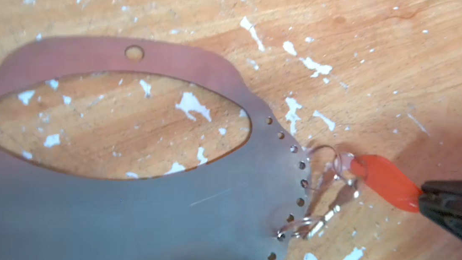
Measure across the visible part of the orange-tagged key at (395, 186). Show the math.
Actual span: about 3.9 cm
Opposite edges: (357, 156), (417, 204)
Span in pixels = sqrt((417 - 357)^2 + (204 - 156)^2) = 77 px
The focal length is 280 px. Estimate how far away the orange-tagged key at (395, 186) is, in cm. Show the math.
Distance from the camera = focal length * actual span / span in pixels = 280 * 3.9 / 77 = 14.2 cm
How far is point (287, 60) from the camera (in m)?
0.17
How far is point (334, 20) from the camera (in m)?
0.19
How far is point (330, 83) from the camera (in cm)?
17.5
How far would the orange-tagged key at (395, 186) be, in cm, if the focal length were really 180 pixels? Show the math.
Distance from the camera = focal length * actual span / span in pixels = 180 * 3.9 / 77 = 9.1 cm
